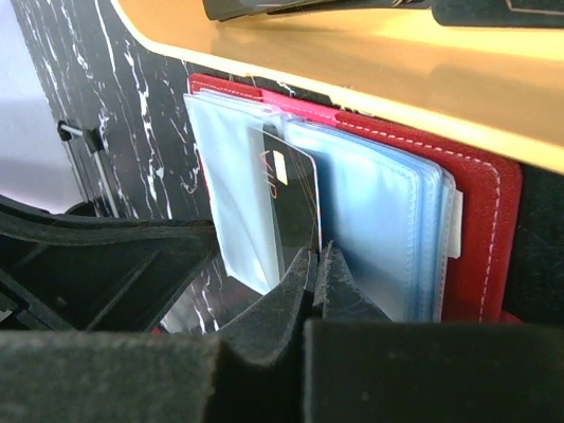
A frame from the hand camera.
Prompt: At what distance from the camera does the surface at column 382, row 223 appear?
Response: 12.6 cm.

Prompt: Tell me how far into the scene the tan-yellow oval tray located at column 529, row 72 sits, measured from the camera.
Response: 7.1 cm.

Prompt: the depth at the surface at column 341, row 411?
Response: 3.0 cm.

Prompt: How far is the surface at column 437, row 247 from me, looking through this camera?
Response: 11.3 cm.

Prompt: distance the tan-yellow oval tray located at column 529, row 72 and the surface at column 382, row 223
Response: 6.2 cm.

